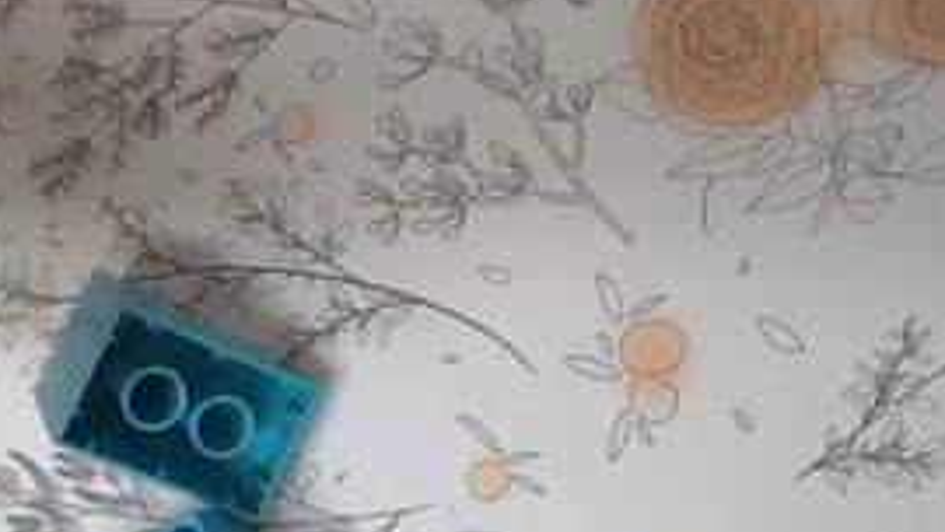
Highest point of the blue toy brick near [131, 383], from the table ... 39 millimeters.
